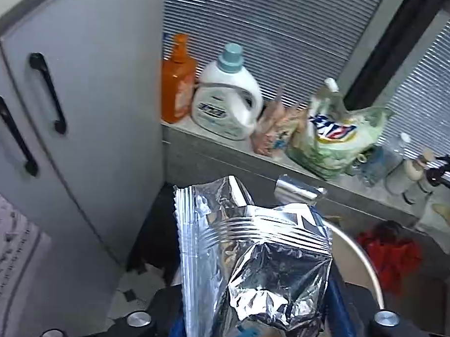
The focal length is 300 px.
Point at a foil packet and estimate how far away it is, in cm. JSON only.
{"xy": [255, 267], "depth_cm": 9.1}
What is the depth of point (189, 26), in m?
0.648
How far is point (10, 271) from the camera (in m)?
0.243
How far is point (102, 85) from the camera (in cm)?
38.0
